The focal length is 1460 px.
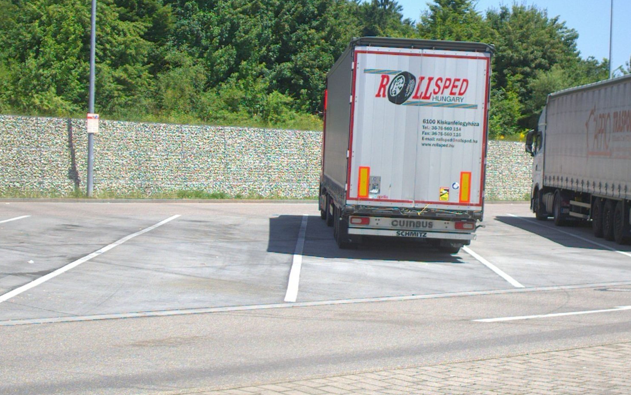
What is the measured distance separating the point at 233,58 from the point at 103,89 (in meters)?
6.58

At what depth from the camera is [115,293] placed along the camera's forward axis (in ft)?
62.4

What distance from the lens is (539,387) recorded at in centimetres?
1019

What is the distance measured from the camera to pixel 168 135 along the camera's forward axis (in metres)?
51.1

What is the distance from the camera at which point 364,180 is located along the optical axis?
26.8m

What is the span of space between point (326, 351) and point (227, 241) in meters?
17.0

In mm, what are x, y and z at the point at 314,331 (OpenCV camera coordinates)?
(-14, 1372, 15112)

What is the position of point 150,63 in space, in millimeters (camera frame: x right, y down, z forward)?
(-6012, -4851, 53419)

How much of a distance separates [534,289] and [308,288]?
3.69 metres

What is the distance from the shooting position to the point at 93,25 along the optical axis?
170ft

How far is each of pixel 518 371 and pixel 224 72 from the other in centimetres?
4634

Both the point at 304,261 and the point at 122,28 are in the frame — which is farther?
the point at 122,28

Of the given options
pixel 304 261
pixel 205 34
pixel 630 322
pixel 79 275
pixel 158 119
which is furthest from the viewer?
pixel 205 34

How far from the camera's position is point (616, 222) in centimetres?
3663

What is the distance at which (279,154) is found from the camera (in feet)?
179

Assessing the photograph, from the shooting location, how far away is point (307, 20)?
59.8 metres

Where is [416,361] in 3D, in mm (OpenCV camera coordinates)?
(857, 1380, 12382)

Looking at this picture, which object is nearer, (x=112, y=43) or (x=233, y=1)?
(x=112, y=43)

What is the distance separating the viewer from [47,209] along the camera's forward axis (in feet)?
130

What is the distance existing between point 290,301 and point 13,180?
28853 mm

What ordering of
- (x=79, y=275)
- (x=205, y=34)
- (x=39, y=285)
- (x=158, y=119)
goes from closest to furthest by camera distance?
(x=39, y=285)
(x=79, y=275)
(x=158, y=119)
(x=205, y=34)

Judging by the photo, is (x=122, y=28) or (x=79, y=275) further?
(x=122, y=28)

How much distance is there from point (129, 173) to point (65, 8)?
259 inches
